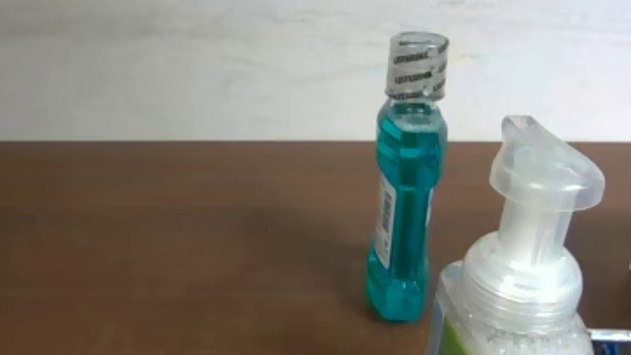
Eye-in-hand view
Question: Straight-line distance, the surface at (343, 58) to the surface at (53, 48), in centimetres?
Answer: about 29.9 centimetres

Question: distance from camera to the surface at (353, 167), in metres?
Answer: about 0.571 metres

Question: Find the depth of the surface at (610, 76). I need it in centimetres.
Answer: about 61.1 centimetres

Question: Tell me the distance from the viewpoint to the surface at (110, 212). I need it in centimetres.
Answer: about 47.7 centimetres

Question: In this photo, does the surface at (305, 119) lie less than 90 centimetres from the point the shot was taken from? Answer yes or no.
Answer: yes

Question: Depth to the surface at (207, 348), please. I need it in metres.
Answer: about 0.335 metres

